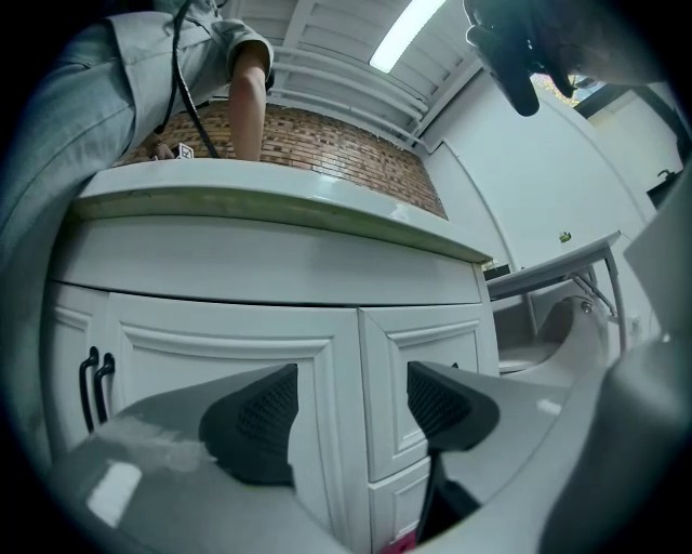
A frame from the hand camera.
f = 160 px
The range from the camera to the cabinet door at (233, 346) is 4.7 inches.
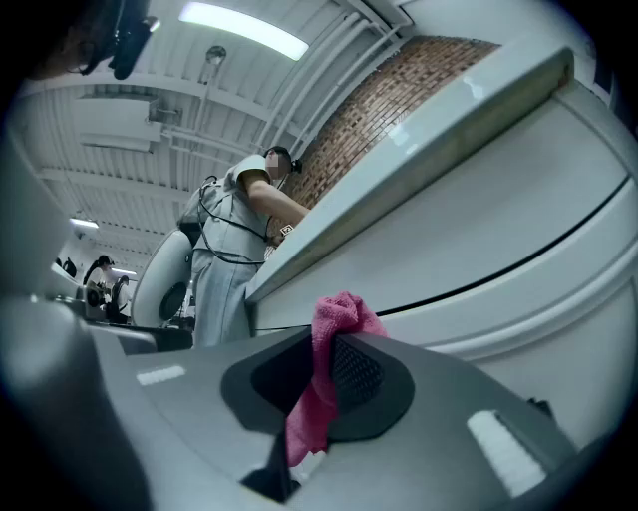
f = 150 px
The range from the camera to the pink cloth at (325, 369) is 3.7 inches.
